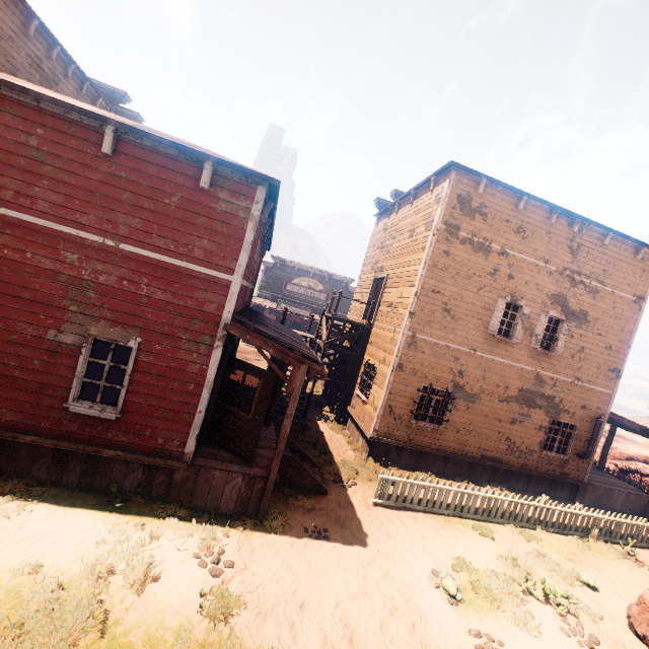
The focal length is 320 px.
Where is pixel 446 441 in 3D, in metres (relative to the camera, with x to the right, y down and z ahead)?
(4.72, 4.53, 12.54)

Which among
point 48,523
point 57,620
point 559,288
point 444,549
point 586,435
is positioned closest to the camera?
point 57,620

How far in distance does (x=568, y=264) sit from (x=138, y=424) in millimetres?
15386

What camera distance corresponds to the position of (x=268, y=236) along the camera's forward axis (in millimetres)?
12070

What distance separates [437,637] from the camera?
5.62 metres

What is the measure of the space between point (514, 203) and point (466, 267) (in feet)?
9.87

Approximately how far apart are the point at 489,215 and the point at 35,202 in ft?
42.6

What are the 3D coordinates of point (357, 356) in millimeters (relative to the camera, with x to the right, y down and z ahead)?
(1516, 1470, 14930)

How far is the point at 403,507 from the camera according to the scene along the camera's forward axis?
376 inches

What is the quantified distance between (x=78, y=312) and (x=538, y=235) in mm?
14676

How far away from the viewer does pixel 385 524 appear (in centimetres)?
851

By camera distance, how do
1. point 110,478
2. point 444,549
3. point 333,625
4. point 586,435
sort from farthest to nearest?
point 586,435 → point 444,549 → point 110,478 → point 333,625

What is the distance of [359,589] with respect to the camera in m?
6.15

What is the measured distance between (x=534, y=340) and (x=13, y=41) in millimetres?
20049

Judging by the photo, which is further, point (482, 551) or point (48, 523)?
point (482, 551)

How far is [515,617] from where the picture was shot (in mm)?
6445

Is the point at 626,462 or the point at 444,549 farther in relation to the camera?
the point at 626,462

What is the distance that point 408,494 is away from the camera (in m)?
9.54

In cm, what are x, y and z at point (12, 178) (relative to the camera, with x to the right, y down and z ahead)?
(-564, -263, 587)

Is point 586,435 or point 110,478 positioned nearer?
point 110,478

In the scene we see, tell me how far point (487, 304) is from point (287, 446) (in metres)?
8.89

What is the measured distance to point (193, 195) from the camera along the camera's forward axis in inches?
253

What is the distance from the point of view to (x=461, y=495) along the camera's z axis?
32.6ft
